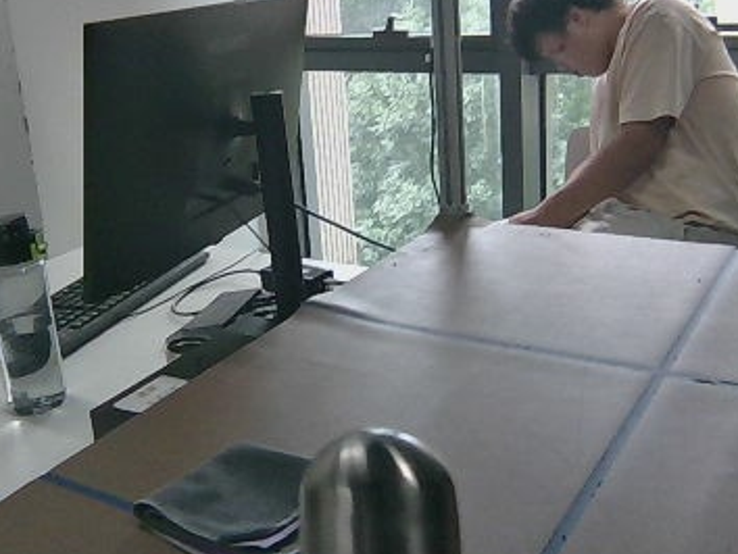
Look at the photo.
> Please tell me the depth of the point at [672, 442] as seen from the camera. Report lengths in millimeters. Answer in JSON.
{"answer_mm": 804}
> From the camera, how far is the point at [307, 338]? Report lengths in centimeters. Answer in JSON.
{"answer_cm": 104.5}
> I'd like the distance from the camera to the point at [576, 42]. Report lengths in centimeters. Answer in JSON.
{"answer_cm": 229.3}
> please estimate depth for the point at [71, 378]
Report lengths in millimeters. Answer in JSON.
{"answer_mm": 1217}
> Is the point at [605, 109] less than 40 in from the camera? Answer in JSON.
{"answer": false}
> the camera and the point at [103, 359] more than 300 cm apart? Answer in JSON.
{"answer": false}
